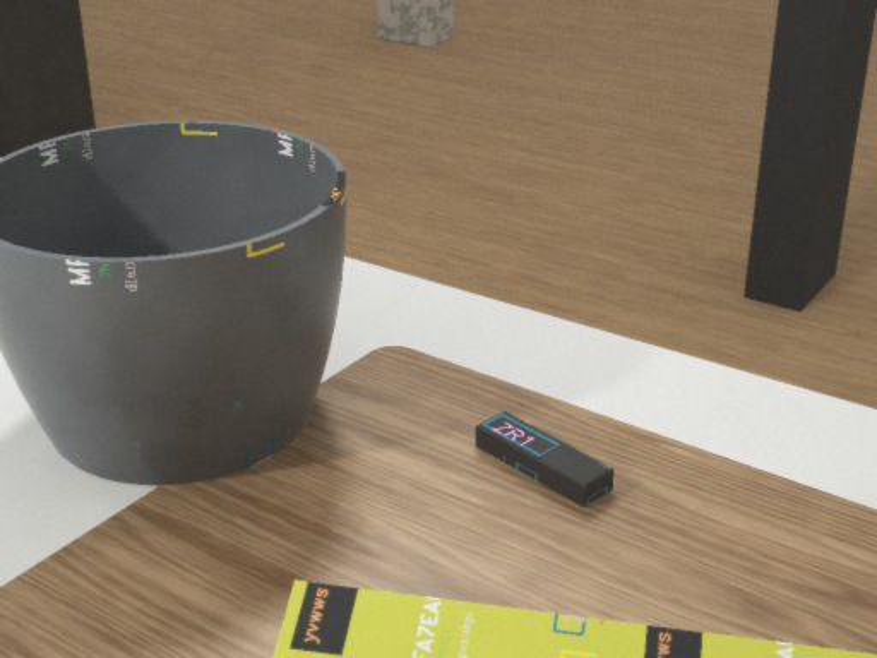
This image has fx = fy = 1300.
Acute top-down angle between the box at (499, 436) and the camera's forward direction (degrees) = 43
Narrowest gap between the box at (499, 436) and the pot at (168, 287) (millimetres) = 69
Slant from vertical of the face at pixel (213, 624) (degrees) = 90
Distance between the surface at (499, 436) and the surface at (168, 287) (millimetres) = 154
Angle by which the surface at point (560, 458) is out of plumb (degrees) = 89
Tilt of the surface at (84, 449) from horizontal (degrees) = 72
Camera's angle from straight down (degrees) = 62
